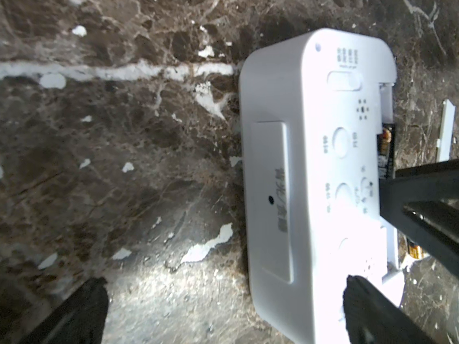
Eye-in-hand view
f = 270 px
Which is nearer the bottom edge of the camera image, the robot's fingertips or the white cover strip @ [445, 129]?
The robot's fingertips are closer to the bottom edge than the white cover strip @ [445, 129].
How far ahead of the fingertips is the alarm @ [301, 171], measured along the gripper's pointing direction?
2.8 cm more.
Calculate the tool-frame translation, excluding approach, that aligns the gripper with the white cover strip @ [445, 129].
To center the white cover strip @ [445, 129] on the tool axis, the gripper moves 24.0 cm to the right and 3.9 cm down.
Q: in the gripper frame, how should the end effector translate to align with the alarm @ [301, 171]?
You'd go 3.2 cm to the right and 2.7 cm up.
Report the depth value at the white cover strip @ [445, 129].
Approximately 29.0 cm.
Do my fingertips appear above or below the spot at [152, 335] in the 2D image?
The fingertips appear above the spot at [152, 335] in the 2D image.
